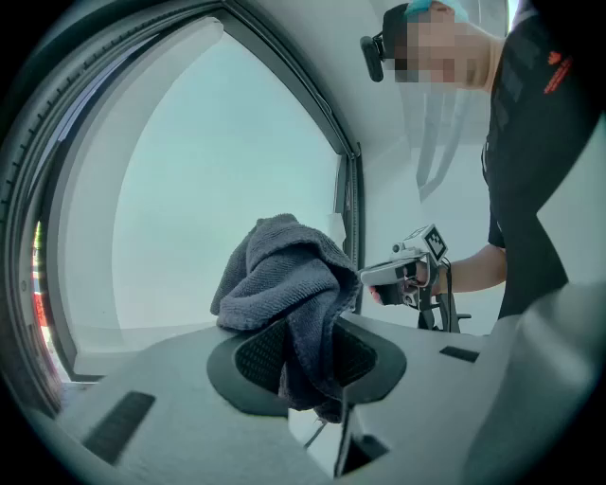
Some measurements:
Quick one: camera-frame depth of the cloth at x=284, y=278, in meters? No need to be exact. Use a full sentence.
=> The distance between the lens and the cloth at x=284, y=278 is 0.08m.
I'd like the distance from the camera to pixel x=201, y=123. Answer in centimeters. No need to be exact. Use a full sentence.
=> Seen from the camera, pixel x=201, y=123 lies at a depth of 19cm.
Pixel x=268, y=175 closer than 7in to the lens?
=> No
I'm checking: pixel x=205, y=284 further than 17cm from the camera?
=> Yes
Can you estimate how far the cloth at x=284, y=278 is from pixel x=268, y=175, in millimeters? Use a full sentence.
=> Measured point to point, pixel x=268, y=175 and the cloth at x=284, y=278 are 350mm apart.
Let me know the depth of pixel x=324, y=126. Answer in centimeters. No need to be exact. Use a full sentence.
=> In camera coordinates, pixel x=324, y=126 has a depth of 52cm.
